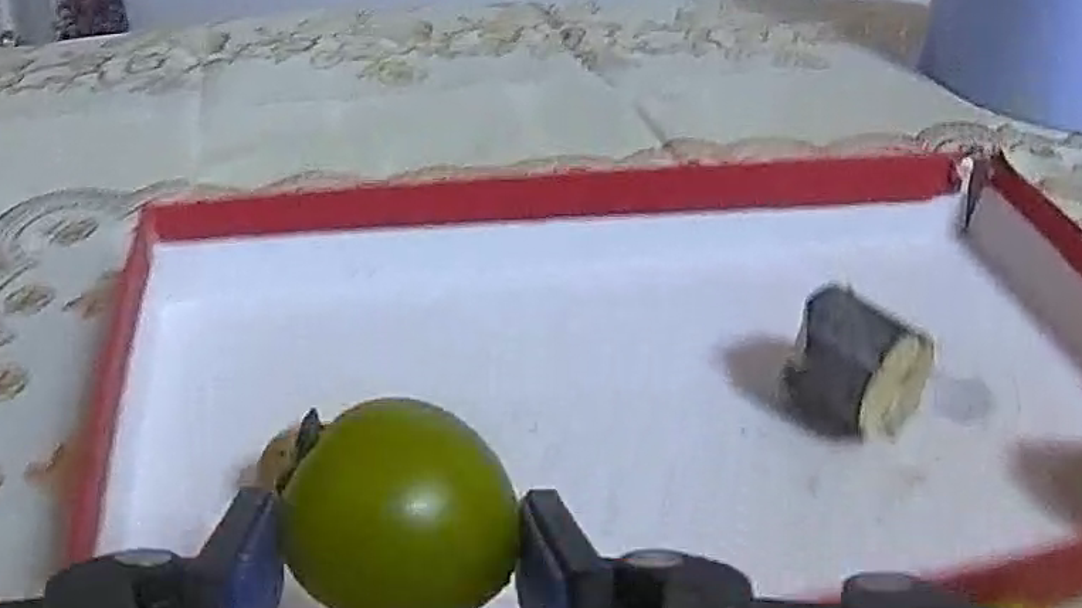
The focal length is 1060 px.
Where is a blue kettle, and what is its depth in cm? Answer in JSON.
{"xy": [1058, 6], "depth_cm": 48.5}
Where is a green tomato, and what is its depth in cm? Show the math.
Position in the image: (397, 510)
Edges: (284, 512), (516, 512)
Size in pixels = 516 - 284 = 232 px
True size ~ 3.2 cm
Depth = focal length * true size / size in pixels = 1060 * 3.2 / 232 = 14.6 cm
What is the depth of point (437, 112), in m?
0.506
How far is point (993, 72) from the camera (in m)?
0.520
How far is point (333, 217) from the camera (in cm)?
35.1
